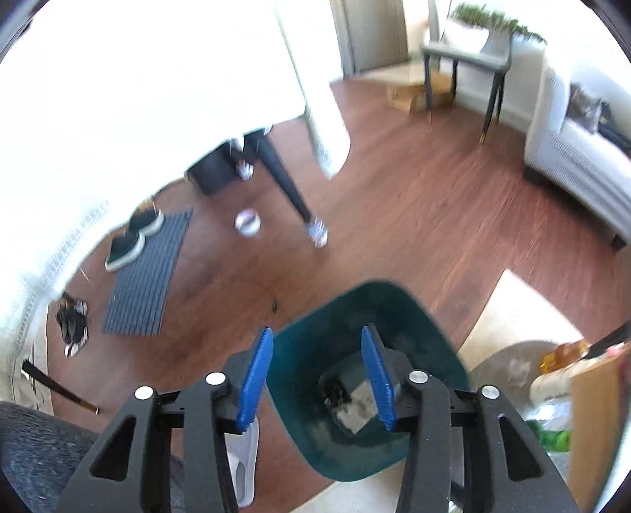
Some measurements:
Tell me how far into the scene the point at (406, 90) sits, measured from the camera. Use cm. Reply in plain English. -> The z-distance from the camera to the point at (406, 90) is 123.2cm.
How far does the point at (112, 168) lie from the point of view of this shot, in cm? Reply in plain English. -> Seen from the camera, the point at (112, 168) lies at a depth of 23.6cm.
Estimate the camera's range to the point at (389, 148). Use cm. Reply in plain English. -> The depth of the point at (389, 148) is 98.4cm.
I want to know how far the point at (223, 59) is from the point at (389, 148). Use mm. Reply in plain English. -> Taking depth into account, the point at (223, 59) and the point at (389, 148) are 881mm apart.
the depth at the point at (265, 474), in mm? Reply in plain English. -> Measured from the camera, the point at (265, 474) is 409mm away.
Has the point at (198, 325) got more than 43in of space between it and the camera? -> no
